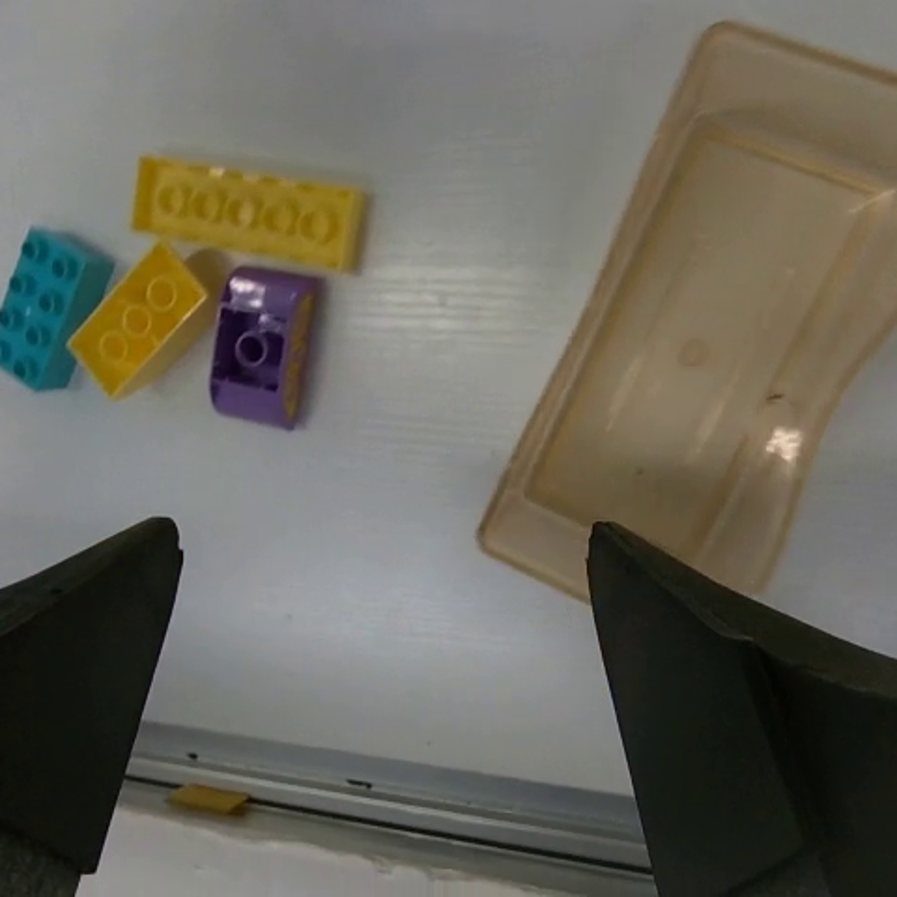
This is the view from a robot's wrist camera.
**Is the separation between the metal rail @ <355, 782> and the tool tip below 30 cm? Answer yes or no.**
Yes.

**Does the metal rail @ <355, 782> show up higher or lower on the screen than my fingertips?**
Lower.

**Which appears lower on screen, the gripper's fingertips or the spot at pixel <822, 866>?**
The spot at pixel <822, 866>.

